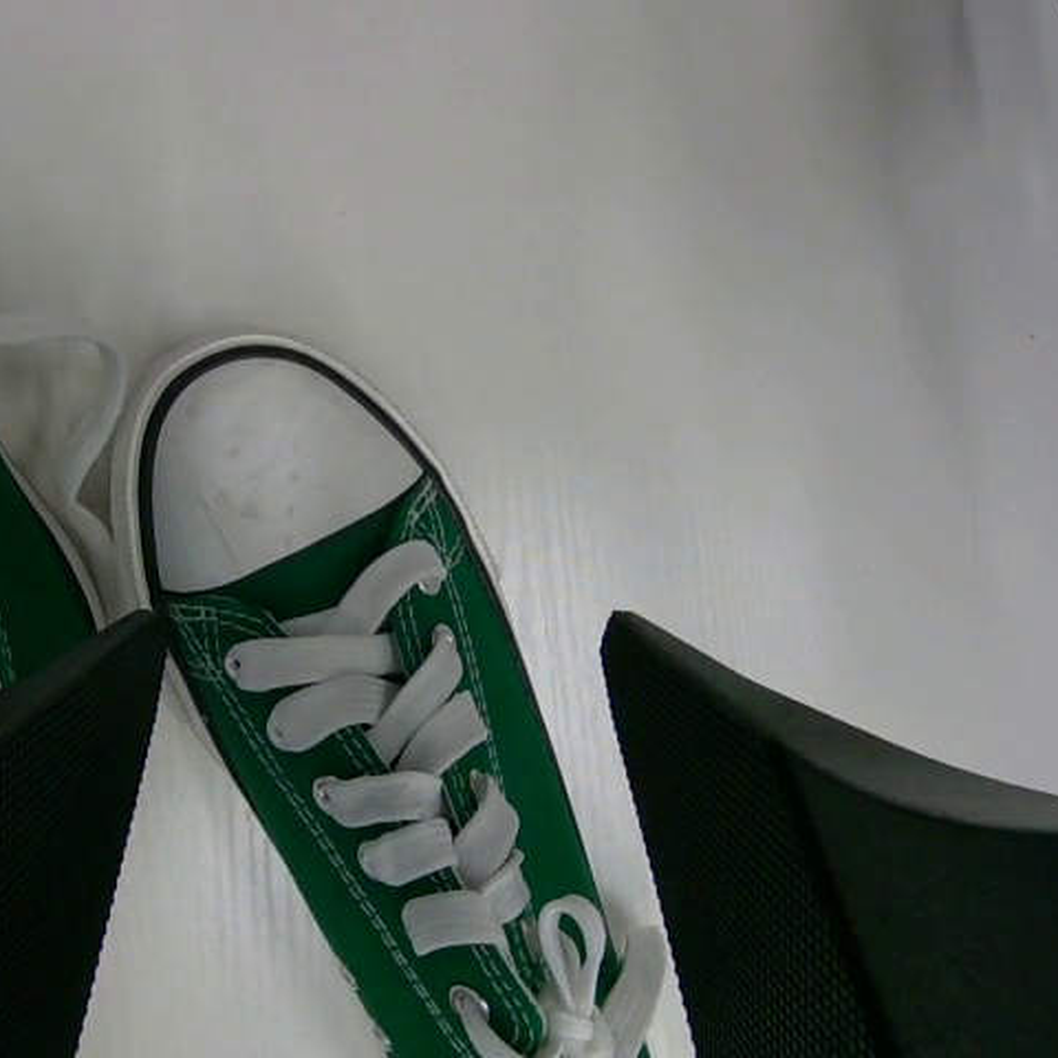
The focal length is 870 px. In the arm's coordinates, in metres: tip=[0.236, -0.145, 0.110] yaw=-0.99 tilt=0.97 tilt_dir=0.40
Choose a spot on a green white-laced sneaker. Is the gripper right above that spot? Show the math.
Green white-laced sneaker: pixel (303, 545)
Where the gripper would land: (332, 629)
Offset right in the image ≈ -0.005 m
Offset up in the image ≈ 0.019 m
Image right, in the arm's axes = (cos(yaw), sin(yaw)) = (cos(-0.99), sin(-0.99)) = (0.549, -0.836)
Image up, in the arm's axes = (-sin(yaw), cos(yaw)) = (0.836, 0.549)
Move = offset right * image right + offset up * image up = -0.005 * (0.549, -0.836) + 0.019 * (0.836, 0.549) = (0.013, 0.015) m
New position = tip + move = (0.236, -0.145) + (0.013, 0.015) = (0.249, -0.130) m
Length of the move = sqrt(0.013^2 + 0.015^2) = 0.01985 m
Lined up (within 0.02 m)? 0.01985 < 0.02, so yes
